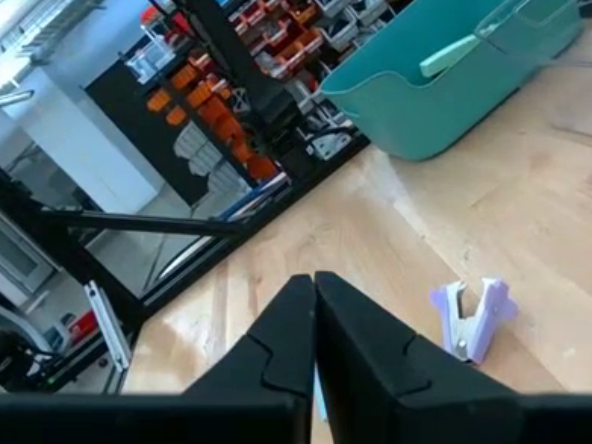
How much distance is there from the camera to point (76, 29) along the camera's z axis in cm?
453.8

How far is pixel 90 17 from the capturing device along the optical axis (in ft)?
14.812

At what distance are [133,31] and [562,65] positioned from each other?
474.9cm

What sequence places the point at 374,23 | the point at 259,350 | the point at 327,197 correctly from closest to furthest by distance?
the point at 259,350
the point at 327,197
the point at 374,23

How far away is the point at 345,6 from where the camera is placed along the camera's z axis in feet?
7.201

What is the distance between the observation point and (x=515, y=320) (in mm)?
313

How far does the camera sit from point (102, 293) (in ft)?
2.475

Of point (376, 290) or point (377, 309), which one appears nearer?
point (377, 309)

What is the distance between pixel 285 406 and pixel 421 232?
17.24 inches

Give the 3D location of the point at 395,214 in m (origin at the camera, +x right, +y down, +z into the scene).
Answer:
(0.102, -0.008, 0.514)

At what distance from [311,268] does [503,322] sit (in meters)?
0.254

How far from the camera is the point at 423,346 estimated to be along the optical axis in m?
0.072

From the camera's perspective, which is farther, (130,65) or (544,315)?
(130,65)

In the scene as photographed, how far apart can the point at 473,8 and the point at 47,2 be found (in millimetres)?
4737

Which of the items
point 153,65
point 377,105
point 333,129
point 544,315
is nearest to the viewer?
point 544,315

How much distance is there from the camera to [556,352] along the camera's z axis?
11.02 inches

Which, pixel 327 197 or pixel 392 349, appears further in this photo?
pixel 327 197

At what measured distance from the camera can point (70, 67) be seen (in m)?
4.633

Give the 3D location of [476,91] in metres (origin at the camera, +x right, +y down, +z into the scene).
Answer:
(0.186, -0.136, 0.519)

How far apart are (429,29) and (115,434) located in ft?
2.305

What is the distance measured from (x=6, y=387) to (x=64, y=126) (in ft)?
14.913

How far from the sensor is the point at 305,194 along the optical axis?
0.743 meters

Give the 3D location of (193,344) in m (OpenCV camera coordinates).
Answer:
(-0.127, 0.151, 0.601)
